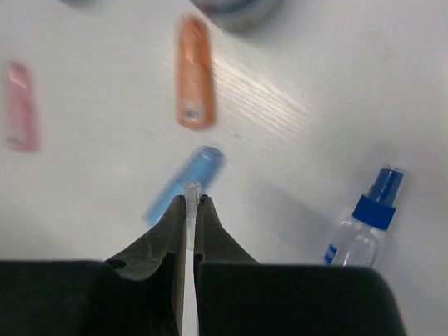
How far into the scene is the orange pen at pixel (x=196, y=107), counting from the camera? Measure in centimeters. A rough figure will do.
~25 cm
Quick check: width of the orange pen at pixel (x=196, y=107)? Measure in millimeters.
~26 mm
